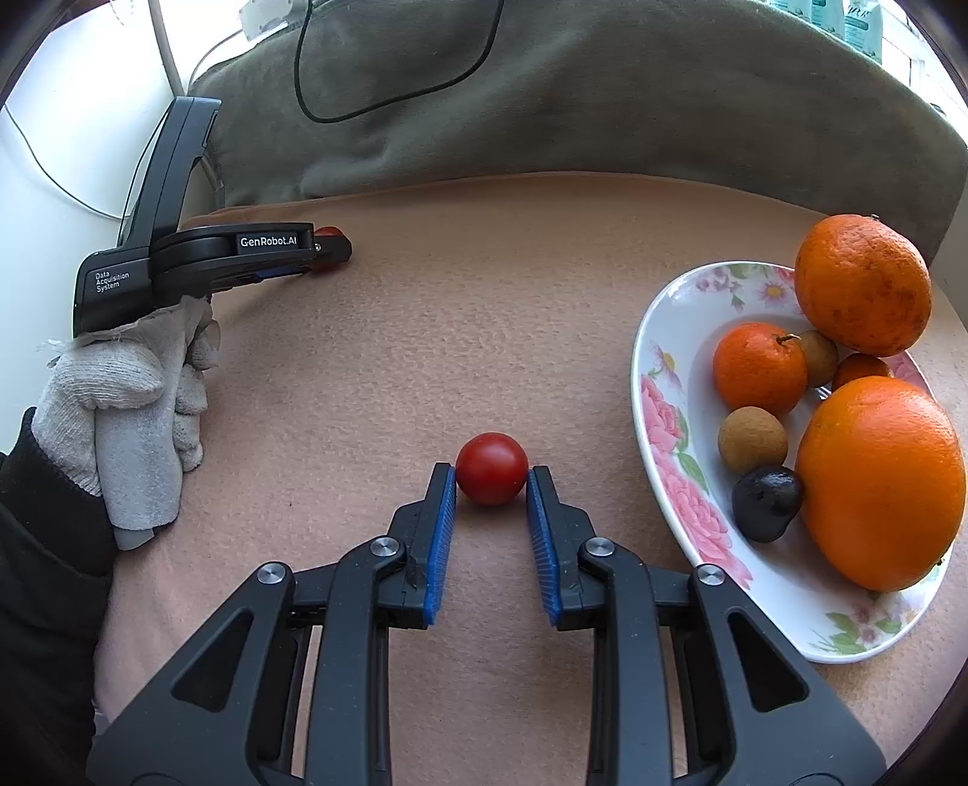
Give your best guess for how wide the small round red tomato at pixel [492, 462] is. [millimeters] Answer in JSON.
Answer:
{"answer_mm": 24}
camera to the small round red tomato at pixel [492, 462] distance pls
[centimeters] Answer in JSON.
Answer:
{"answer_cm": 11.5}
